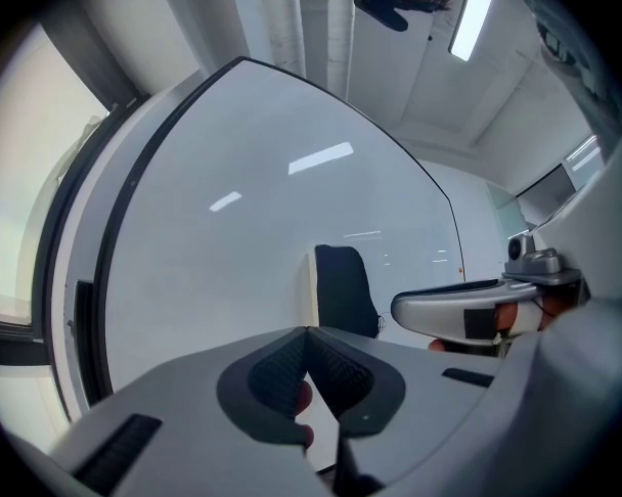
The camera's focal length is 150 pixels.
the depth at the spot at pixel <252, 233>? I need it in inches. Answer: It's 6.8 inches away.
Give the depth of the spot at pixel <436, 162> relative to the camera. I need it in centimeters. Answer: 142.4 centimeters or so.
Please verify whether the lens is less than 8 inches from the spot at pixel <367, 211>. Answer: no
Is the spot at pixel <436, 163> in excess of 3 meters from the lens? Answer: no
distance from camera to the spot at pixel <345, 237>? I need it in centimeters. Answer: Approximately 24.1 centimeters.
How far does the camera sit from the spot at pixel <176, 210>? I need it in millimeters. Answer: Depth: 136 millimeters.
